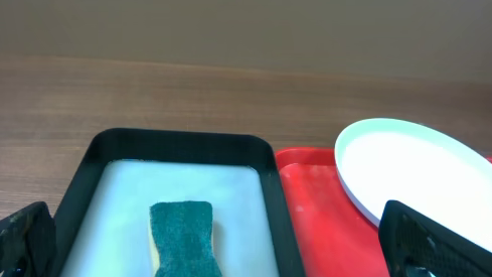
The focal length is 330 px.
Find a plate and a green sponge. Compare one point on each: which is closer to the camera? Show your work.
Plate: at (403, 163), depth: about 38.2 cm
Green sponge: at (180, 219), depth: about 26.3 cm
Comparison: 26.3 < 38.2
Answer: green sponge
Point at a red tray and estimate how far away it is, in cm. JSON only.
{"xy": [336, 235], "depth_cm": 29.8}
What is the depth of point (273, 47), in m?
0.610
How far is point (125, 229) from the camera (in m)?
0.284
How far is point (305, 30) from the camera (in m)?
0.595
